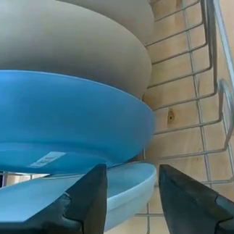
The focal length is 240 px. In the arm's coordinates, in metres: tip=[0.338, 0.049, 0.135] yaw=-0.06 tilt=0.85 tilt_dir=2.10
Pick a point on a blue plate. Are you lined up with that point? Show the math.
Blue plate: at (34, 115)
Where the gripper would land, going straight down: (203, 193)
Error right in the image: about -0.051 m
Error up in the image: about 0.033 m
Image right, in the arm's axes = (cos(yaw), sin(yaw)) = (cos(-0.06), sin(-0.06)) = (0.998, -0.060)
Image up, in the arm's axes = (-sin(yaw), cos(yaw)) = (0.060, 0.998)
Move = error right * image right + error up * image up = -0.051 * (0.998, -0.060) + 0.033 * (0.060, 0.998) = (-0.049, 0.036) m
Target = tip + move = (0.338, 0.049) + (-0.049, 0.036) = (0.289, 0.085) m
Distance to move = sqrt((-0.049)^2 + 0.036^2) = 0.061 m
Lined up (within 0.02 m)? 0.061 >= 0.02, so no
